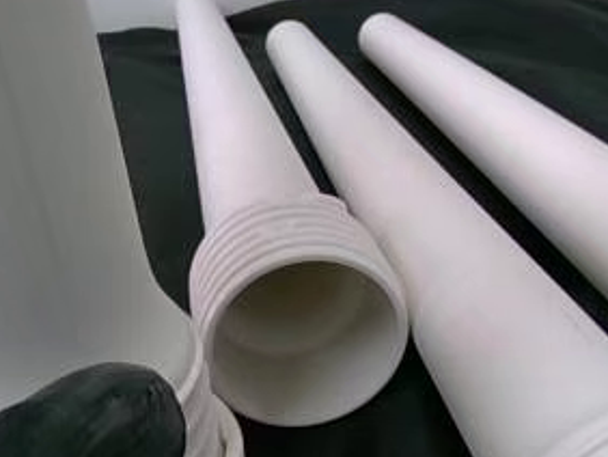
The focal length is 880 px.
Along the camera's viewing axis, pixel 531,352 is 6.5 inches out.
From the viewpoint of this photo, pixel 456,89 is 13.0 inches away.
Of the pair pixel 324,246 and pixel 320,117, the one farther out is pixel 320,117.
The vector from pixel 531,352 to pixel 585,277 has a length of 3.0 inches.
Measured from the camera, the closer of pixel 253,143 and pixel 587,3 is pixel 253,143.
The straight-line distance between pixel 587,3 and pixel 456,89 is 9.0 inches.
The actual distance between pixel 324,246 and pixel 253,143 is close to 3.8 inches.
